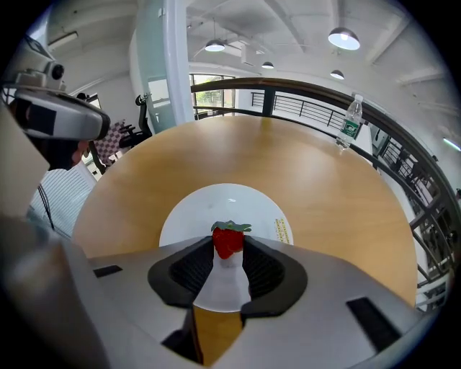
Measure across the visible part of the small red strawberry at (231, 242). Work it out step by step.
Physical span ≈ 3.1 cm
Edge pixels: (231, 220), (231, 256)
Span in pixels = 256 - 220 = 36 px
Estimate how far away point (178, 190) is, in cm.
16.9
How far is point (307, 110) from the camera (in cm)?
390.4
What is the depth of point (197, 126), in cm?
42.6
